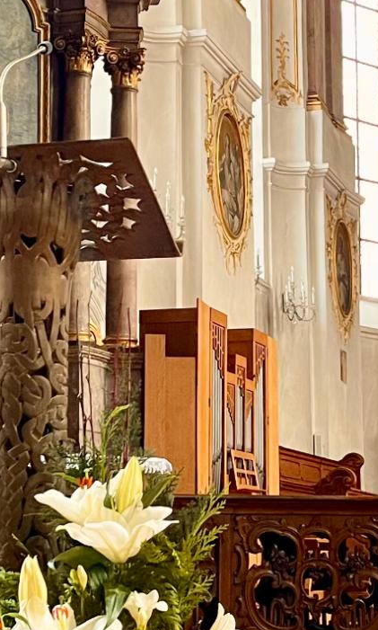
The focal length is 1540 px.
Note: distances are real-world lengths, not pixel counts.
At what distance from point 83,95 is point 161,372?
6.65ft

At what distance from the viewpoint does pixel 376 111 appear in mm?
22357

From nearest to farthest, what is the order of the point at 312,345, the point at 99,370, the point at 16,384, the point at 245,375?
the point at 16,384 < the point at 99,370 < the point at 245,375 < the point at 312,345

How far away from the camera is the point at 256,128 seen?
17310 mm

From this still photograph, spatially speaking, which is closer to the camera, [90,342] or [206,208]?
[90,342]

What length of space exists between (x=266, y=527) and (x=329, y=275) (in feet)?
30.5

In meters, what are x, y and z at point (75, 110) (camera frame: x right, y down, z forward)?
(-0.79, -1.42, 10.70)

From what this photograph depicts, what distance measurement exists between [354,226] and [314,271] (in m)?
1.90

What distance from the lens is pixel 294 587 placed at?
882cm

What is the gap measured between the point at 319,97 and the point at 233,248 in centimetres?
404

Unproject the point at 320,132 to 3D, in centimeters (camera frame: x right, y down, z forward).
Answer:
(153, -213, 1790)

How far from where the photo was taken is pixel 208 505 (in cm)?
258

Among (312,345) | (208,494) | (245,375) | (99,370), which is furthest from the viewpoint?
(312,345)

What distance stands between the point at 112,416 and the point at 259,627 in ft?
20.9

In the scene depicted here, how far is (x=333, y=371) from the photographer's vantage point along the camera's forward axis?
1788 centimetres

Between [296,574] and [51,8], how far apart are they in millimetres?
4412

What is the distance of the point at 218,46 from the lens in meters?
14.1

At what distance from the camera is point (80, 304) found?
10.6 meters

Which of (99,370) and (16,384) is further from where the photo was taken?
(99,370)

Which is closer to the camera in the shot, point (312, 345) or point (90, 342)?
point (90, 342)

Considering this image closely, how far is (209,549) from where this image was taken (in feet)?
8.20

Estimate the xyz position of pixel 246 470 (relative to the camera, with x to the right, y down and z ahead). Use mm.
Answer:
(441, 1188, 11903)

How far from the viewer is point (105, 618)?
2.28m
